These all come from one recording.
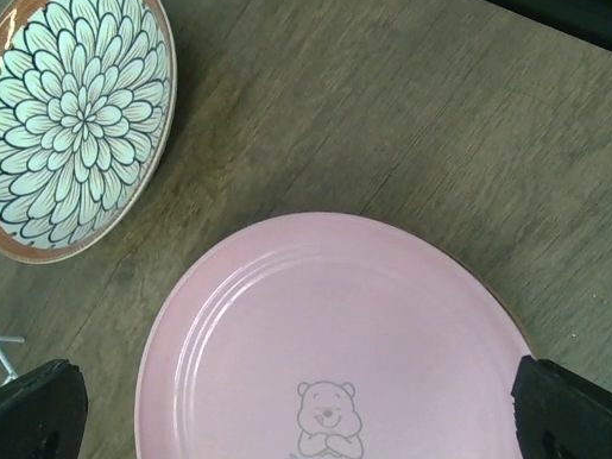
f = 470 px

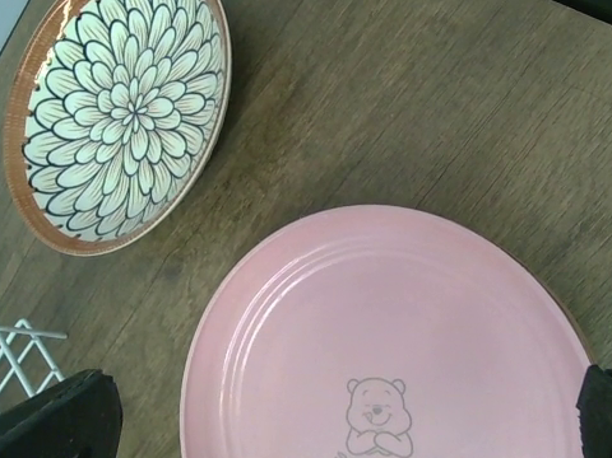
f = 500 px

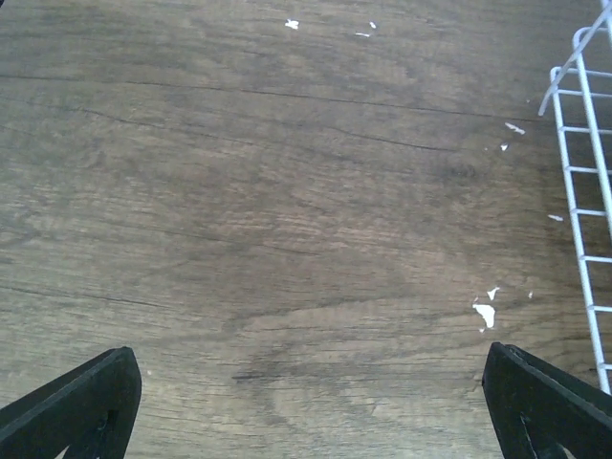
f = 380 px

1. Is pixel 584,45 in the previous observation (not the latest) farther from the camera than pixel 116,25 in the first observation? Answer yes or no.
no
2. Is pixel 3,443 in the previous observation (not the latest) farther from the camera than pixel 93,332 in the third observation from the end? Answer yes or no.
no
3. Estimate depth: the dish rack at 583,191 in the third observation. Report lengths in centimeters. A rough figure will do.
26 cm
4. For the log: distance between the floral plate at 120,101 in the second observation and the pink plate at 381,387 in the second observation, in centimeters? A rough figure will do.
27 cm
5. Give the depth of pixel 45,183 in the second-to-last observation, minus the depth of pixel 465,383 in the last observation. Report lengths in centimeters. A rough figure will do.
16 cm
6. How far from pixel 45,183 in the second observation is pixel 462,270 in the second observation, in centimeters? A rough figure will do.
31 cm
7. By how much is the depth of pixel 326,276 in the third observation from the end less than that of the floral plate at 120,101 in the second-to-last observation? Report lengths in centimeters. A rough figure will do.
14 cm
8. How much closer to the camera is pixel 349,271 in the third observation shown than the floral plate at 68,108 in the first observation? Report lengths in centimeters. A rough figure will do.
11 cm
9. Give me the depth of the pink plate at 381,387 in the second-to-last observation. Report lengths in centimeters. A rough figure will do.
24 cm
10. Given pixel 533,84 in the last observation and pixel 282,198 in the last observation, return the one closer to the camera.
pixel 282,198 in the last observation
